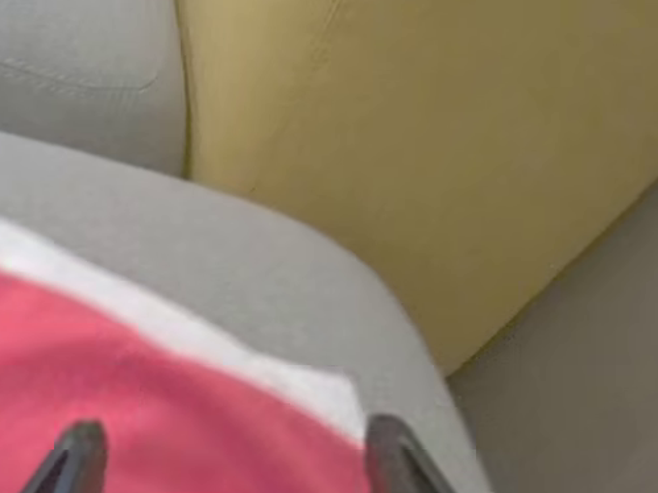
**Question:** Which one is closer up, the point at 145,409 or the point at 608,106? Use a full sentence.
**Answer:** Of the point at 145,409 and the point at 608,106, nearest the camera position is the point at 145,409.

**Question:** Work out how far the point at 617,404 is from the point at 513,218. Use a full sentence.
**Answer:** A straight line from the point at 617,404 to the point at 513,218 would be 173 millimetres long.

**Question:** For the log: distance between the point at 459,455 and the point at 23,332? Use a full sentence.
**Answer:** As the crow flies, the point at 459,455 to the point at 23,332 is 193 millimetres.

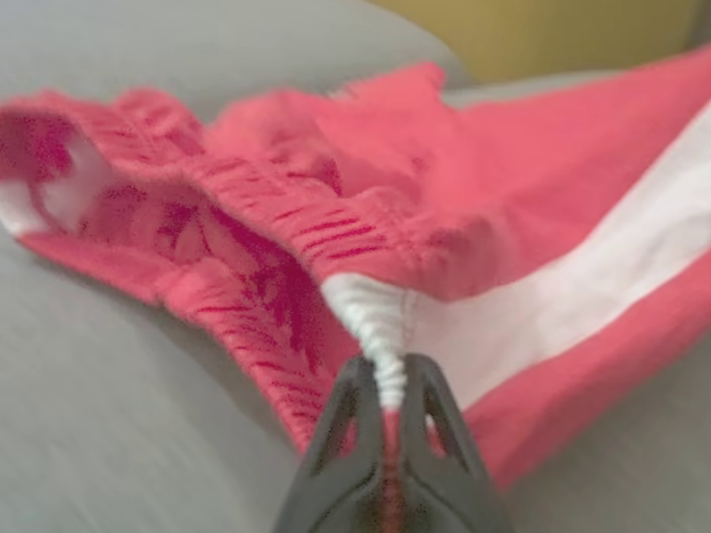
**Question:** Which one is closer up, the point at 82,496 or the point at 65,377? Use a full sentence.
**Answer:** Of the point at 82,496 and the point at 65,377, nearest the camera position is the point at 82,496.

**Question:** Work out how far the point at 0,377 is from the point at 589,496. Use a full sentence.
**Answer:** A straight line from the point at 0,377 to the point at 589,496 would be 171 millimetres long.

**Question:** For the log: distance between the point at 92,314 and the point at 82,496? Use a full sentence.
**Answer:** As the crow flies, the point at 92,314 to the point at 82,496 is 83 millimetres.

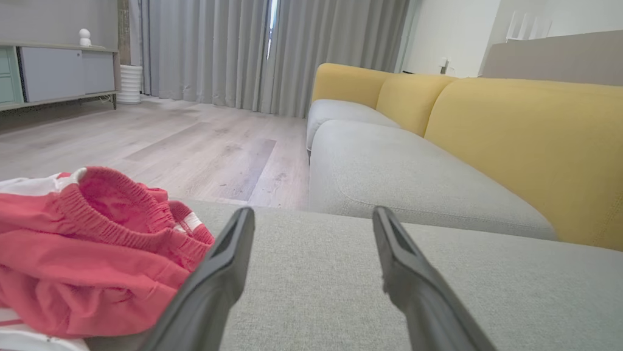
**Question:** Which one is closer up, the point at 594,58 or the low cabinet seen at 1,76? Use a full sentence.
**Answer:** Of the point at 594,58 and the low cabinet seen at 1,76, nearest the camera position is the point at 594,58.

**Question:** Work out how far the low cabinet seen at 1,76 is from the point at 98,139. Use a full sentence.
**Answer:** A straight line from the low cabinet seen at 1,76 to the point at 98,139 would be 557 millimetres long.

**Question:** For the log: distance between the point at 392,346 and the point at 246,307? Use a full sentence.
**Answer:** As the crow flies, the point at 392,346 to the point at 246,307 is 127 millimetres.

